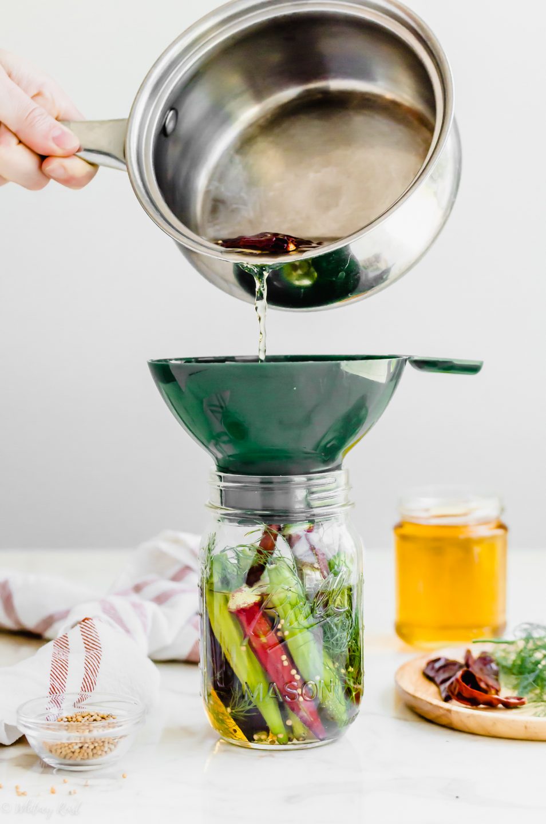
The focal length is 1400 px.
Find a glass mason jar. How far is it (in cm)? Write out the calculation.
Location: (282, 609)
Edges: (280, 475), (284, 747)
Size in the image = sqrt((284 - 280)**2 + (747 - 475)**2) = 272 px
Physical size ~ 12.9 cm
Depth = focal length * physical size / size in the image = 1400 * 12.9 / 272 = 66.4 cm
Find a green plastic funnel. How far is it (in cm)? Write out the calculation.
Location: (284, 404)
Edges: (175, 415), (480, 367)
Size in the image = sqrt((480 - 175)**2 + (415 - 367)**2) = 309 px
Physical size ~ 14.4 cm
Depth = focal length * physical size / size in the image = 1400 * 14.4 / 309 = 65.2 cm
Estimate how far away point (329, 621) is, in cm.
66.0
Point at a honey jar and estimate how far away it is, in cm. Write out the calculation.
Location: (450, 567)
Edges: (447, 644), (452, 490)
Size in the image = sqrt((452 - 447)**2 + (644 - 490)**2) = 154 px
Physical size ~ 8.9 cm
Depth = focal length * physical size / size in the image = 1400 * 8.9 / 154 = 80.9 cm
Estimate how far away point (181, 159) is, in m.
0.75
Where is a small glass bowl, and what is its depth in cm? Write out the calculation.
Location: (82, 730)
Edges: (19, 728), (138, 727)
Size in the image = sqrt((138 - 19)**2 + (728 - 727)**2) = 119 px
Physical size ~ 5.4 cm
Depth = focal length * physical size / size in the image = 1400 * 5.4 / 119 = 63.5 cm
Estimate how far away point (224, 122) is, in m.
0.76
